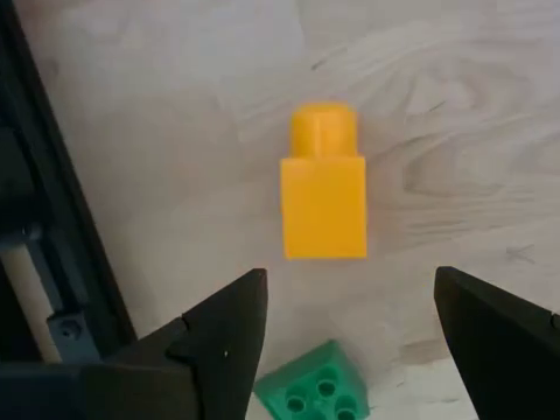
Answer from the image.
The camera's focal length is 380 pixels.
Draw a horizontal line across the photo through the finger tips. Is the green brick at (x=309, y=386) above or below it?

below

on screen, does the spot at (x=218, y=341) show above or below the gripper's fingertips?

below

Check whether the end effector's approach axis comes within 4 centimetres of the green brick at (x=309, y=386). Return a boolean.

false

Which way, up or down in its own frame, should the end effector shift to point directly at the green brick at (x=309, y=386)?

down

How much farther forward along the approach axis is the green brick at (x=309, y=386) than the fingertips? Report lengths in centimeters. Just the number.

4.1

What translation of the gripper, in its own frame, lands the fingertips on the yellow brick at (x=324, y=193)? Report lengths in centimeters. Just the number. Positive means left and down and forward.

[+0.6, -1.4, +4.1]

